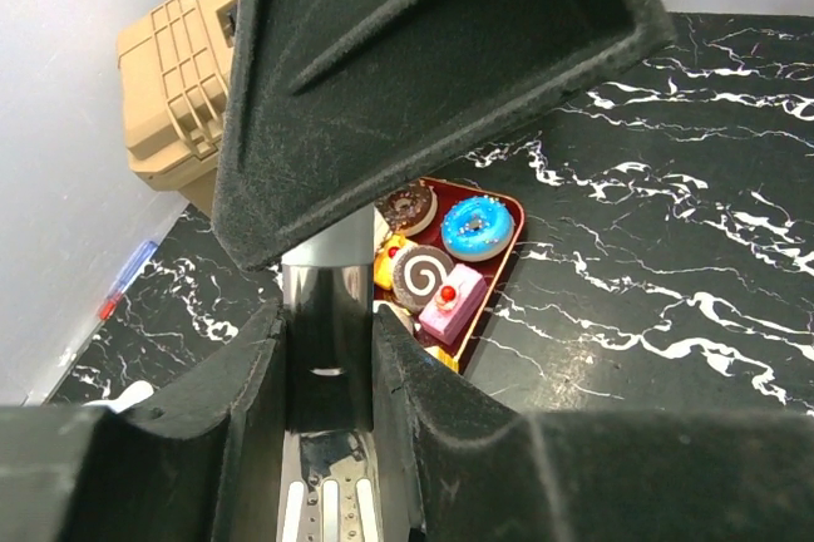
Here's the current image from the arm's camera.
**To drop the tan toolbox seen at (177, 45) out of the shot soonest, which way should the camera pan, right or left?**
right

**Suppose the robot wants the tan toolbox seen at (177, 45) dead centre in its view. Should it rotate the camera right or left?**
left

